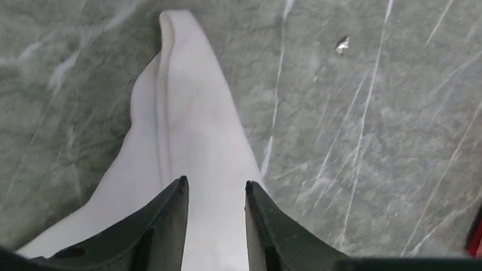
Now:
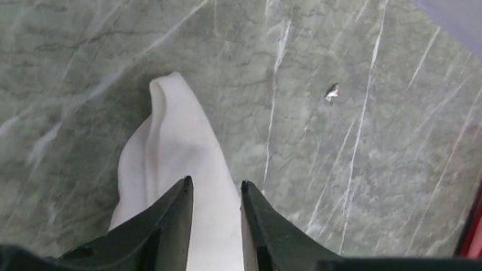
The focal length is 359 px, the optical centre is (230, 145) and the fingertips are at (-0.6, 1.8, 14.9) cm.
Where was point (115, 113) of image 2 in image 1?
[129, 46]
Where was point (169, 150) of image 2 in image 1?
[179, 85]
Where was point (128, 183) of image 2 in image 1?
[140, 116]
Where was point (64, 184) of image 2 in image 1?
[82, 110]
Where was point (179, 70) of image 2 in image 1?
[190, 9]
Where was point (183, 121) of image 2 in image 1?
[193, 60]
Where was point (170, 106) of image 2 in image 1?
[180, 44]
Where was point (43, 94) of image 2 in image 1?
[63, 23]
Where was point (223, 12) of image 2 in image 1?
out of view
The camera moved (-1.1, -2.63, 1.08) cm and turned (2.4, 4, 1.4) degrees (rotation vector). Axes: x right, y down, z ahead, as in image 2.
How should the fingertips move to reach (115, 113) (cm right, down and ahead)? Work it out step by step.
Match in image 1: (129, 46)
Lens distortion: small
Without the rotation = (129, 46) rotated by (-2.4, -4, -1.4) degrees = (100, 63)
Parallax in y = 63 - 113 = -50 px
Pixels from centre = 63 - 145 = -82 px
Depth = (focal length * move down - pixels from centre * move ahead) / parallax = (359 * (-2.63) - (-82) * 1.08) / (-50) = (-944.17 - (-88.56)) / (-50) = -855.61 / (-50) = 17.1 cm
Right of the camera = (x - centre x) * depth / focal length = (115 - 230) * 17.1 / 359 = -5.5 cm
Down from the camera = (y - centre y) * depth / focal length = (113 - 145) * 17.1 / 359 = -1.5 cm
Offset = (right, down, depth) - fingertips = (-5.5, -1.5, 17.1) - (-0.6, 1.8, 14.9) = (-4.9, -3.3, 2.2) cm
Would the fingertips close on that exact spot? no
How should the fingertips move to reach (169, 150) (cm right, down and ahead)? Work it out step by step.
Match in image 1: (179, 85)
Lens distortion: small
Without the rotation = (179, 85) rotated by (-2.4, -4, -1.4) degrees = (152, 101)
Parallax in y = 101 - 150 = -49 px
Pixels from centre = 101 - 145 = -44 px
Depth = (focal length * move down - pixels from centre * move ahead) / parallax = (359 * (-2.63) - (-44) * 1.08) / (-49) = (-944.17 - (-47.52)) / (-49) = -896.65 / (-49) = 18.3 cm
Right of the camera = (x - centre x) * depth / focal length = (169 - 230) * 18.3 / 359 = -3.1 cm
Down from the camera = (y - centre y) * depth / focal length = (150 - 145) * 18.3 / 359 = 0.3 cm
Offset = (right, down, depth) - fingertips = (-3.1, 0.3, 18.3) - (-0.6, 1.8, 14.9) = (-2.5, -1.5, 3.4) cm
Would the fingertips close on that exact spot? no
